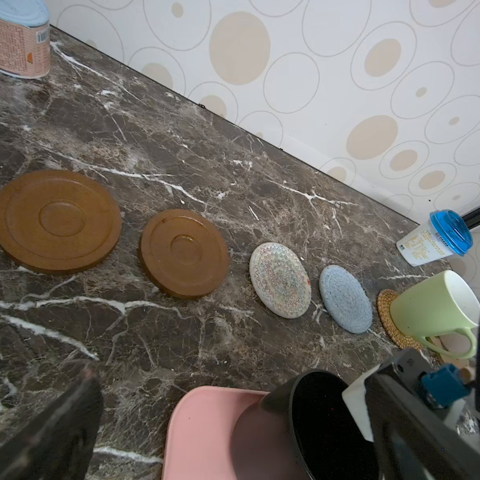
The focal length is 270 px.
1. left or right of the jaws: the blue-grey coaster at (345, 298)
right
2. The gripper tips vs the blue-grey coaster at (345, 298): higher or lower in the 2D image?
lower
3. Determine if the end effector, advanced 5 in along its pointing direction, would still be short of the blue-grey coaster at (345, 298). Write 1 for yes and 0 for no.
1
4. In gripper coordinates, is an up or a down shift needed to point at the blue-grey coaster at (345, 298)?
down
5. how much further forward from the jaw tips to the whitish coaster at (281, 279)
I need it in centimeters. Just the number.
25.4
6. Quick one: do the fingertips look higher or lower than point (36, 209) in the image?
lower
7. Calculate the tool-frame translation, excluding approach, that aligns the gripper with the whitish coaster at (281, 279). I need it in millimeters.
67 right, 130 down
